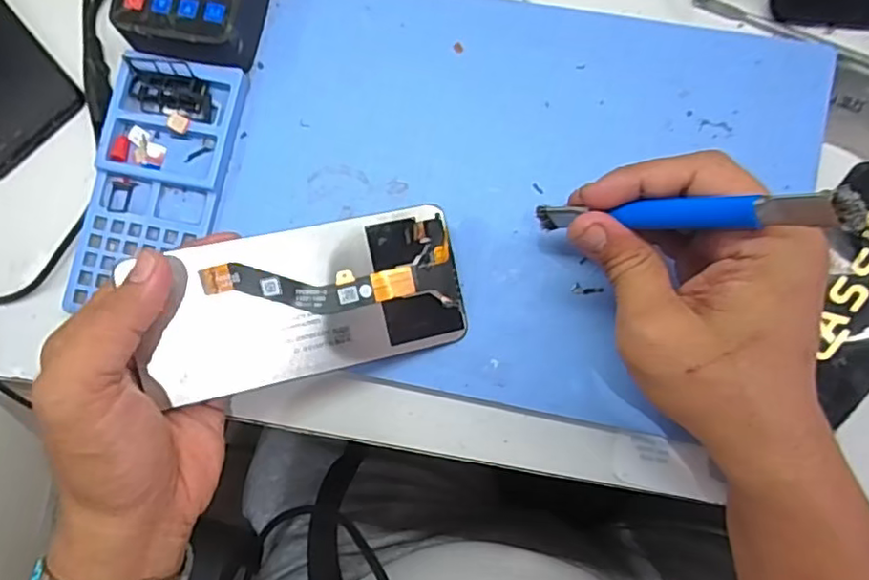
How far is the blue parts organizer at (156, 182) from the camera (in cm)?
34.1
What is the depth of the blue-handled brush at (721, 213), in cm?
24.4
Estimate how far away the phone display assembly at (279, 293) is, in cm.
30.4
